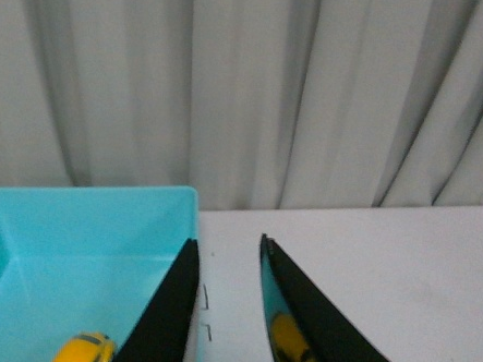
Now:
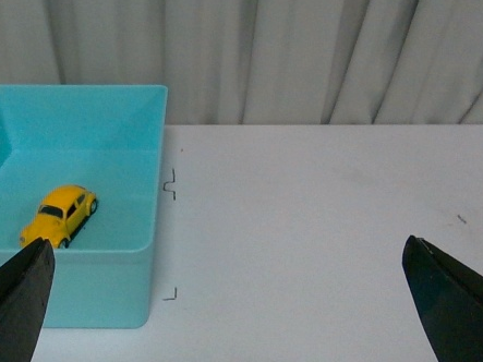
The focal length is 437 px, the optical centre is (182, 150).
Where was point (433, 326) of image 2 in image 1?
on the gripper
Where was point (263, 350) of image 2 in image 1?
out of view
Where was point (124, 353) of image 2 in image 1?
out of view
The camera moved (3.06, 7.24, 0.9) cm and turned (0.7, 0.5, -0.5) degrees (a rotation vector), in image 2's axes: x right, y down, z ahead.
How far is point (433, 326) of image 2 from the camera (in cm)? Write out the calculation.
Match in image 1: it moves with the camera, so can't triangulate
Depth by eye ≈ 9.1 cm
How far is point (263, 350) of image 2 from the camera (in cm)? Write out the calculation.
Match in image 1: out of view, so can't triangulate
Depth by eye ≈ 36.9 cm
